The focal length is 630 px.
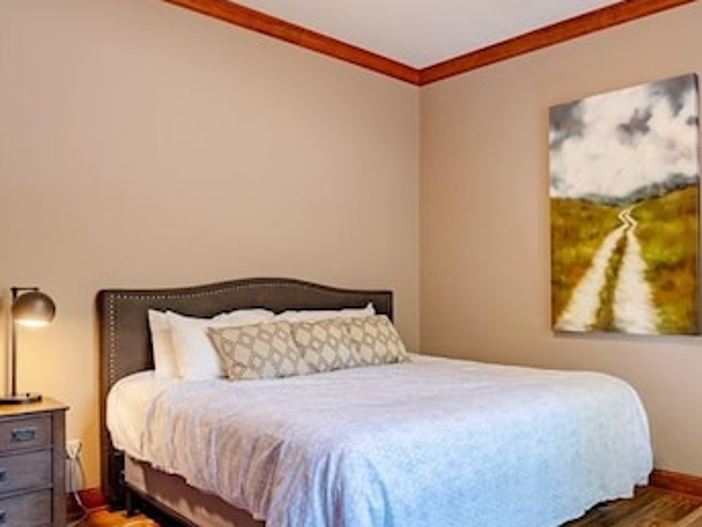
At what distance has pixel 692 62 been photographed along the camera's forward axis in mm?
3363

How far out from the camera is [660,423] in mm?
3453

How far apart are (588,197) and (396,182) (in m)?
1.67

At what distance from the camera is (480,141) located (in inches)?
183

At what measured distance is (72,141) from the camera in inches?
144

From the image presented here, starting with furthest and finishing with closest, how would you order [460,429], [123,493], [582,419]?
[123,493], [582,419], [460,429]

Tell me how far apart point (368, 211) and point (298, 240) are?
0.65 meters

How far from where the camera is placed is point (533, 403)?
2564 mm

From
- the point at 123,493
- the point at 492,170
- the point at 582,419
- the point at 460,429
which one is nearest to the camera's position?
the point at 460,429

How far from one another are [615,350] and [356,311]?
1782 mm

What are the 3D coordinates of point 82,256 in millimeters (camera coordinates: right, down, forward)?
(-1384, -30, 3667)

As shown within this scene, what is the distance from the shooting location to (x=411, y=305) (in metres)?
5.09

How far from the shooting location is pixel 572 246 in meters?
3.93

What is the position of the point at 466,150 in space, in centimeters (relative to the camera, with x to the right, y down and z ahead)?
(90, -87, 476)

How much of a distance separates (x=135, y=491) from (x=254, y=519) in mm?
1366

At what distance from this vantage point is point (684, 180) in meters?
3.35

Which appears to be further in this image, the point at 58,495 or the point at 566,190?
the point at 566,190

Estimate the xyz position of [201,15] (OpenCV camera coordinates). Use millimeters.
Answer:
(-865, -1494, 4096)

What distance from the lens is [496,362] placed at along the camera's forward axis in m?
4.46

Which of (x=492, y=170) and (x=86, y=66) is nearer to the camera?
(x=86, y=66)

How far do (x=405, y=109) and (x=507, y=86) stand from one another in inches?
37.4

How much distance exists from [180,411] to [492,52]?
324 centimetres

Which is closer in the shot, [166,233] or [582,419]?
[582,419]
